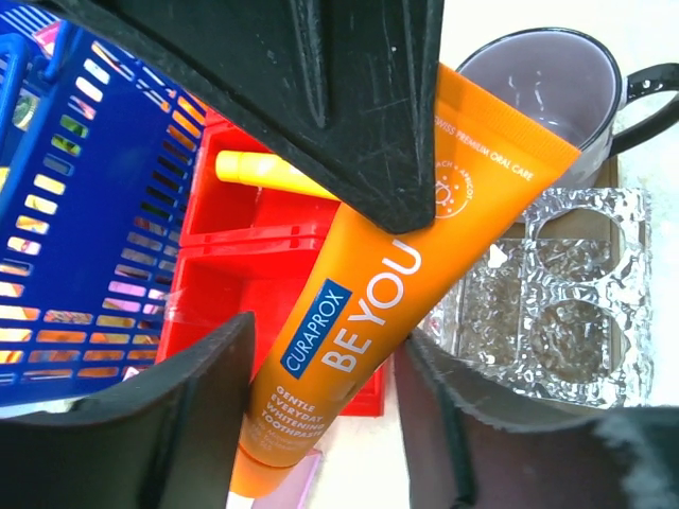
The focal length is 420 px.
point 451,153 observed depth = 9.6 centimetres
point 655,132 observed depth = 23.0 centimetres
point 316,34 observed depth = 7.4 centimetres
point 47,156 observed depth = 29.8 centimetres
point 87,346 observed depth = 35.1 centimetres
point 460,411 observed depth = 6.9 centimetres
